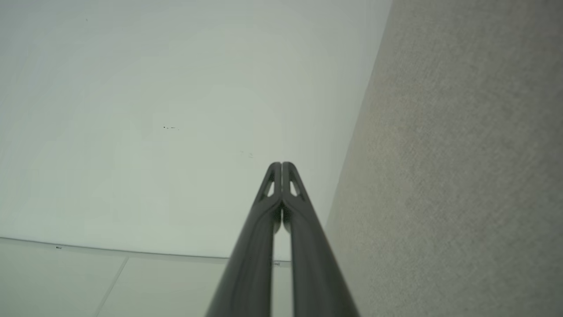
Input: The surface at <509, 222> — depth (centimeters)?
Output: It's about 12.4 cm away.
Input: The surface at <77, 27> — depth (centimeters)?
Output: It's about 49.9 cm away.
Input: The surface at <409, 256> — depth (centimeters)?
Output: It's about 21.7 cm away.
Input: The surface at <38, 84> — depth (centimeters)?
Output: It's about 55.3 cm away.
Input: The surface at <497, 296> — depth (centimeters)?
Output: It's about 12.8 cm away.
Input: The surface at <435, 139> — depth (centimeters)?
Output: It's about 19.2 cm away.
